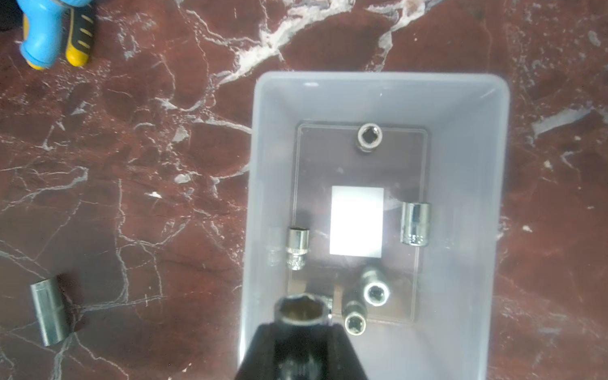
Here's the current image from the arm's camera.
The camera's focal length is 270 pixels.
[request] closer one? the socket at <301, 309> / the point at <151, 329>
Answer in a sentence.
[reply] Between the point at <151, 329> and the socket at <301, 309>, the nearer to the camera turns out to be the socket at <301, 309>.
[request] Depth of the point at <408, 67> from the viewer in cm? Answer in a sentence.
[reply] From the lens, the point at <408, 67> is about 18.7 cm away.
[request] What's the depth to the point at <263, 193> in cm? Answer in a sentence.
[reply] Relative to the camera, the point at <263, 193> sits at a depth of 14.1 cm.
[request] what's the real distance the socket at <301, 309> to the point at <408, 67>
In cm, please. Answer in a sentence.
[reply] The vector from the socket at <301, 309> to the point at <408, 67> has a length of 16.8 cm.
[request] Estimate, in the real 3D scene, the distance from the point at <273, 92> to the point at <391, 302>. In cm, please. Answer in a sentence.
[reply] The actual distance between the point at <273, 92> and the point at <391, 302> is close to 15.2 cm.
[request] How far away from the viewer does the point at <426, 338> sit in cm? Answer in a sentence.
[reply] Measured from the camera, the point at <426, 338> is 17.7 cm away.
